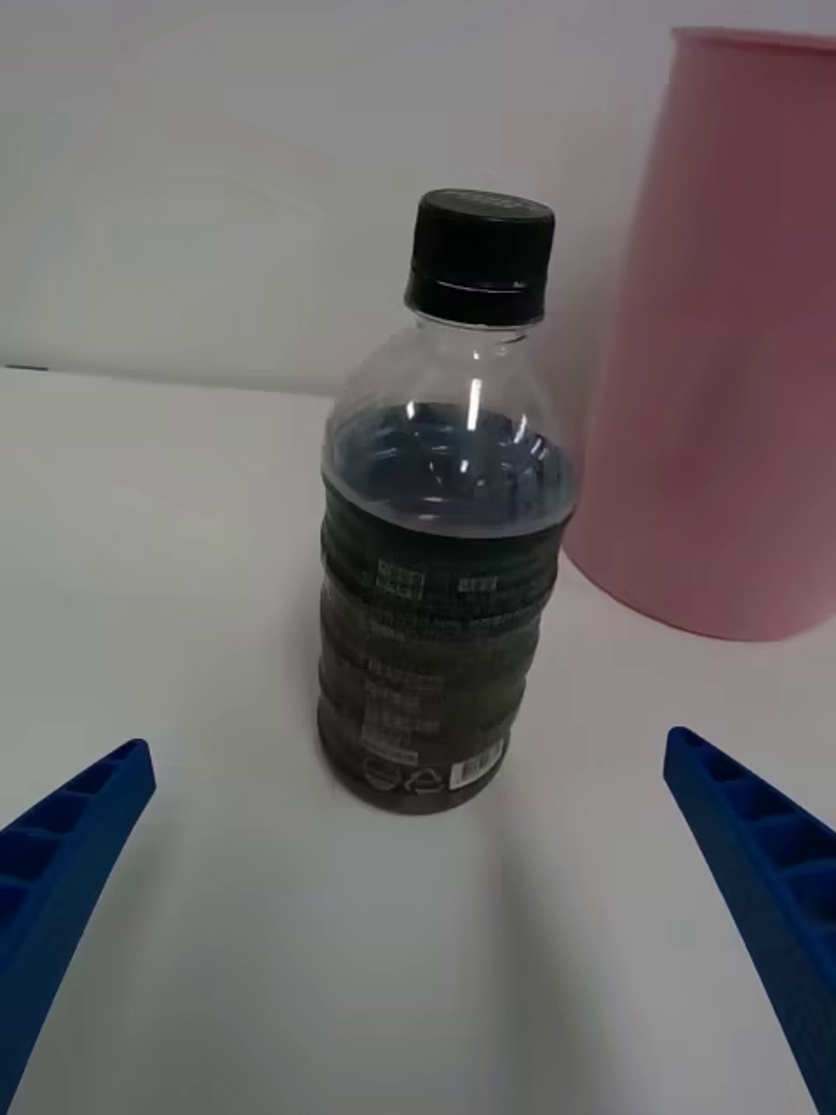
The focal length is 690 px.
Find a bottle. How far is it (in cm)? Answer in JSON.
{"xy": [444, 506], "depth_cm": 15.7}
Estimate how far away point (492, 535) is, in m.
0.160
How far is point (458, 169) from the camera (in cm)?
40.6
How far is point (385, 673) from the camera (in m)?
0.189
